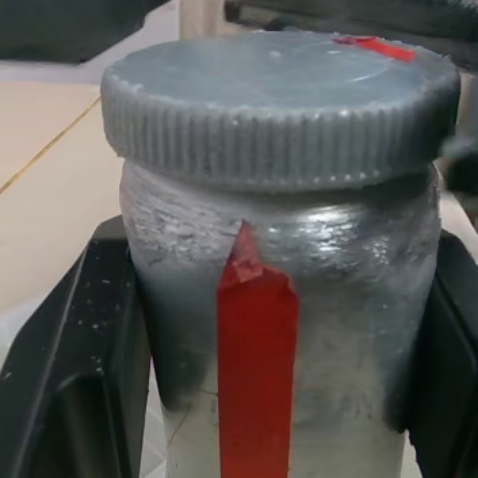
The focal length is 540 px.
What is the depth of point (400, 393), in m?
0.07
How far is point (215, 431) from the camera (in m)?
0.07
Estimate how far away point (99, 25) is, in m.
0.10
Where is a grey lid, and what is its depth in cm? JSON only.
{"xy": [274, 111], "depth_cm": 5.4}
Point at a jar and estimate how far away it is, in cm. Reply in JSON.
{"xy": [301, 136], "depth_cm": 5.4}
